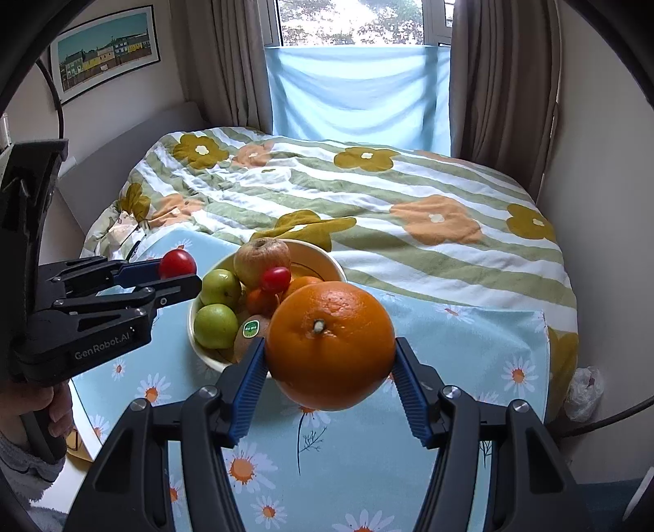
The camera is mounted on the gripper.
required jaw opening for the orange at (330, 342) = 2 in.
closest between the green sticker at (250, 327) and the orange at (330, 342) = The orange.
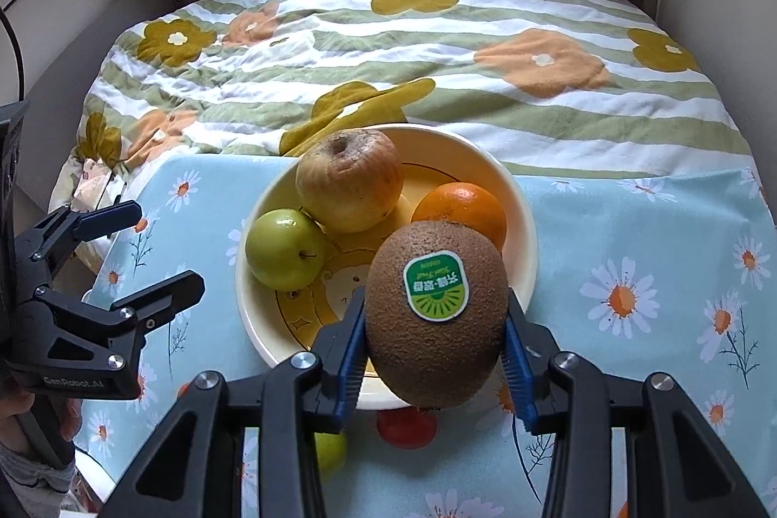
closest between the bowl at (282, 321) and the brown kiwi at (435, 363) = The brown kiwi.
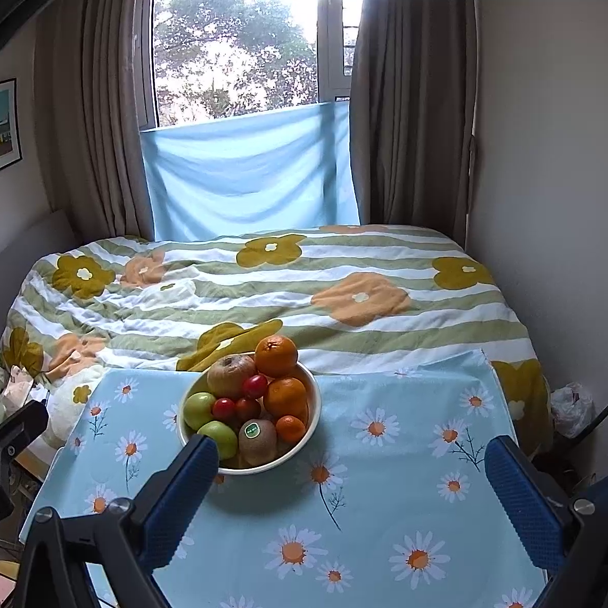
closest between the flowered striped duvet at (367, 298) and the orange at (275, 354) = The orange.
